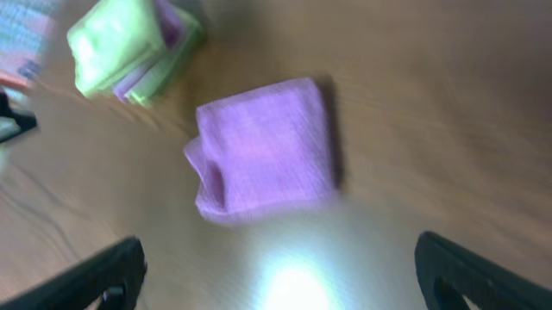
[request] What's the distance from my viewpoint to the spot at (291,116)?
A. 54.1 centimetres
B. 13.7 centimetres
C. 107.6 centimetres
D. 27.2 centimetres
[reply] D. 27.2 centimetres
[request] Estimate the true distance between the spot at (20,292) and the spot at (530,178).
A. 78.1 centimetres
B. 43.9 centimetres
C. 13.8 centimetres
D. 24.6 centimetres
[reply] A. 78.1 centimetres
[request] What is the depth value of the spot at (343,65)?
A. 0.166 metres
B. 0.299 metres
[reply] B. 0.299 metres
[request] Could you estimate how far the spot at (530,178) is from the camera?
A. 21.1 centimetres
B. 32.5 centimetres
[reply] A. 21.1 centimetres
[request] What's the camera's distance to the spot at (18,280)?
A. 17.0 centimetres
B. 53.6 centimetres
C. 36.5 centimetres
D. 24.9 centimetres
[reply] B. 53.6 centimetres
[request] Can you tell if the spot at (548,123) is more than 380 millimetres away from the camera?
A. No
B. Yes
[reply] A. No
